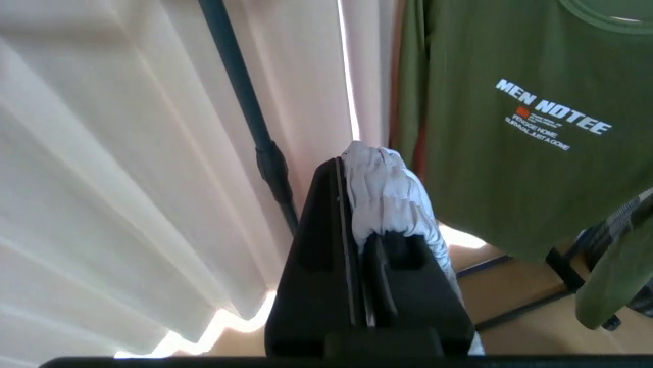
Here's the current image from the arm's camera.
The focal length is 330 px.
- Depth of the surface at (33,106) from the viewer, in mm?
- About 393 mm.
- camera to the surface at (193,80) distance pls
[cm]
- Roughly 44.7 cm from the viewpoint.
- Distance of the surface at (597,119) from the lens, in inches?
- 17.1 in, roughly.
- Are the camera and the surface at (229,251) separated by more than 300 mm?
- Yep.
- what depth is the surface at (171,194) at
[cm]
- I'd say 58.5 cm.
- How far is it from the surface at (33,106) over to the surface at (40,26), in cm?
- They're about 9.7 cm apart.
